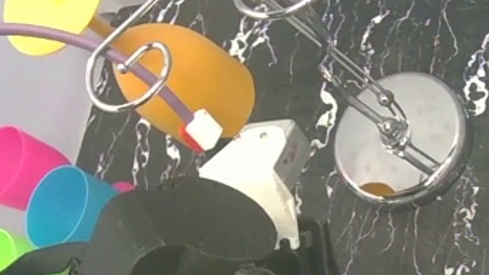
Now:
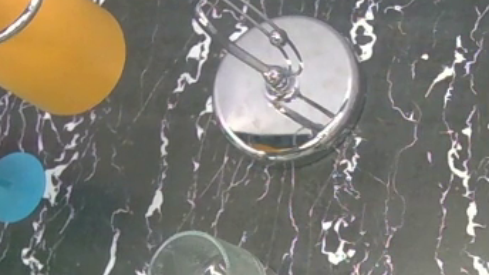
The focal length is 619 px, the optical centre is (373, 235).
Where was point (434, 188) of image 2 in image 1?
out of view
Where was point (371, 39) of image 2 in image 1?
[484, 94]
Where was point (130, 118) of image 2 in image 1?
hidden
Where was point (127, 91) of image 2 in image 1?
hidden
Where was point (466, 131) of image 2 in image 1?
out of view
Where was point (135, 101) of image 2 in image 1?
hidden
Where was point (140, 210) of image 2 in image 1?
hidden
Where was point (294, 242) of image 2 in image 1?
out of view
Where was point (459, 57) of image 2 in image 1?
out of view
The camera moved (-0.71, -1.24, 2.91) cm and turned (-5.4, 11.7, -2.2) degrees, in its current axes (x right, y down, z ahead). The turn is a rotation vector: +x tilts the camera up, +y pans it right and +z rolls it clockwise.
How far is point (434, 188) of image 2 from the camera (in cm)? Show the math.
Match in image 1: out of view, so can't triangulate
Depth by eye ≈ 53.5 cm
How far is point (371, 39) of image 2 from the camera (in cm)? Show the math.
Match in image 1: (484, 94)
Lens distortion: small
With the camera's turn undone = (484, 94) rotated by (5.4, -11.7, 2.2) degrees = (364, 36)
Parallax in x = 364 − 371 = -7 px, too small to triangulate
Depth by eye ≈ 57.6 cm
